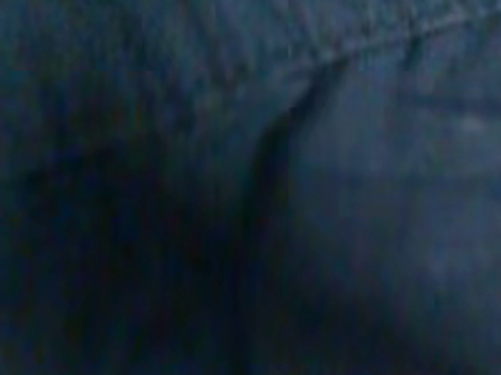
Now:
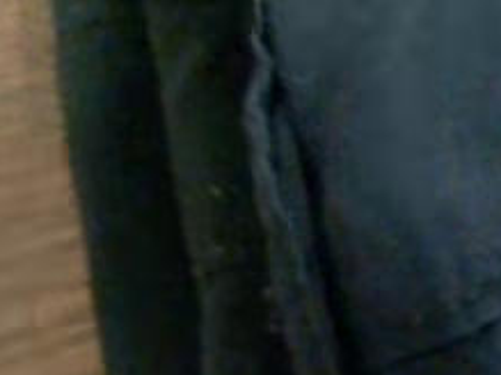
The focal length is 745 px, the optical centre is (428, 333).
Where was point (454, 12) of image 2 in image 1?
out of view
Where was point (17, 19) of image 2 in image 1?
out of view
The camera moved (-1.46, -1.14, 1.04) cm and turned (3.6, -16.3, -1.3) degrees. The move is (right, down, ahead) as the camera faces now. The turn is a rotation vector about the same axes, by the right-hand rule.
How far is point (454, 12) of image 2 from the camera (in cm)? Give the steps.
Match in image 1: out of view, so can't triangulate
Depth ≈ 9.1 cm
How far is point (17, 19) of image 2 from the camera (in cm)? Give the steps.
Match in image 1: out of view, so can't triangulate
Depth ≈ 12.4 cm
